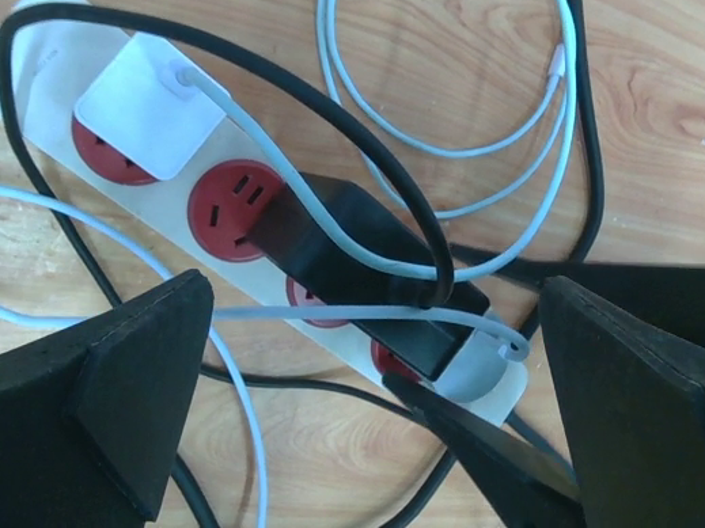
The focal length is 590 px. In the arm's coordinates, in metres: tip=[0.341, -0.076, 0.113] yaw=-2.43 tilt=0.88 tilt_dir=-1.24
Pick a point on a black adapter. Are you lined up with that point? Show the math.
Black adapter: pixel (287, 235)
Spot straight below the gripper: (366, 275)
Error right in the image ≈ -0.016 m
Error up in the image ≈ 0.009 m
Image right, in the arm's axes = (cos(yaw), sin(yaw)) = (cos(-2.43), sin(-2.43)) = (-0.757, -0.653)
Image up, in the arm's axes = (-sin(yaw), cos(yaw)) = (0.653, -0.757)
Move = error right * image right + error up * image up = -0.016 * (-0.757, -0.653) + 0.009 * (0.653, -0.757) = (0.018, 0.004) m
Goal = tip + move = (0.341, -0.076) + (0.018, 0.004) = (0.359, -0.072) m
Distance to move = sqrt(0.018^2 + 0.004^2) = 0.018 m
Lined up (within 0.02 m)? 0.018 < 0.02, so yes
